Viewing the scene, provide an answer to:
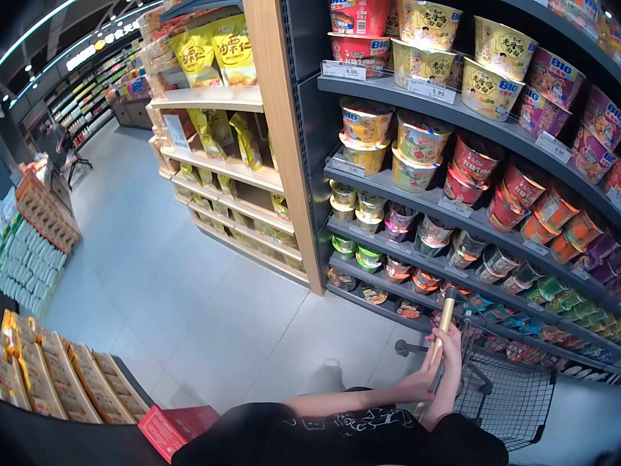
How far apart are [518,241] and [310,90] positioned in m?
0.71

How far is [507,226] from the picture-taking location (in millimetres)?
490

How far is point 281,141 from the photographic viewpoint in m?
0.58

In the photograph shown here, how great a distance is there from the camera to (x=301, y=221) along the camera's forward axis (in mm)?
859

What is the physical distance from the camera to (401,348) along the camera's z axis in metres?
1.11

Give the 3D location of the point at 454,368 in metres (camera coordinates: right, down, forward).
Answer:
(0.304, 0.290, 0.379)

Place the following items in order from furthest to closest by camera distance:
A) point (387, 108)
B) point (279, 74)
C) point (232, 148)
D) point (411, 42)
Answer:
point (232, 148)
point (387, 108)
point (279, 74)
point (411, 42)

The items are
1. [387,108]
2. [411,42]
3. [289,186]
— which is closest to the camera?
[411,42]

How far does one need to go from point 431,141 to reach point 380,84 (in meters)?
0.17

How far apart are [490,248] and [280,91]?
0.83 metres

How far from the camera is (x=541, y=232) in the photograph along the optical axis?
412 millimetres

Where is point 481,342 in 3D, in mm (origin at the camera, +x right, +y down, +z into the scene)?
(988, 639, 1011)

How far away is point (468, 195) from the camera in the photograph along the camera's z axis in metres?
0.51

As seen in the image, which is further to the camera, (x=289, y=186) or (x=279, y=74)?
(x=289, y=186)

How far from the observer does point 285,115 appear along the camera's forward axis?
1.674 ft

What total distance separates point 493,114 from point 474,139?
119 mm

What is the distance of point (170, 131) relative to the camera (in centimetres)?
94.2

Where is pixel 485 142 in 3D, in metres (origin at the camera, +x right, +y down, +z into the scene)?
(0.427, -0.225, 0.439)

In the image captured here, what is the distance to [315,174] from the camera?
73.0 centimetres

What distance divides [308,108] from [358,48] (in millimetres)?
199

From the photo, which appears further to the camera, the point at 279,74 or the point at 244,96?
the point at 244,96

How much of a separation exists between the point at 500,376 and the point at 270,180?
4.381 feet

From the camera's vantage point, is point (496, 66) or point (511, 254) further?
point (511, 254)
